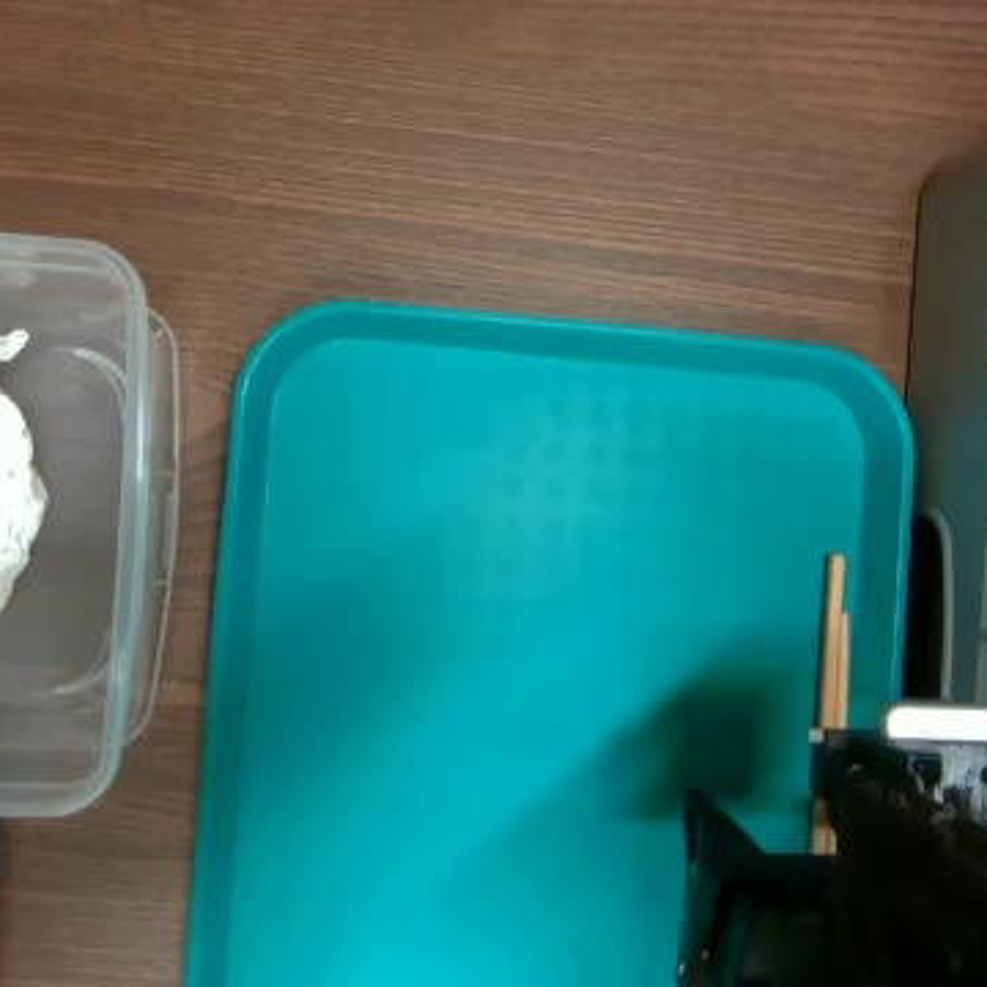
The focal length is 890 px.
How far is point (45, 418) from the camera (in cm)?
38.1
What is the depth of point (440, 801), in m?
0.393
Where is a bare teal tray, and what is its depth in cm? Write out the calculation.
Location: (544, 503)
Edges: (215, 640), (895, 690)
Size in the image = √((895 - 215)² + (690 - 640)²) = 682 px
Physical size ≈ 30.4 cm
Distance from the camera = focal length × physical size / size in the image = 890 × 30.4 / 682 = 39.7 cm
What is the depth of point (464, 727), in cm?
39.5
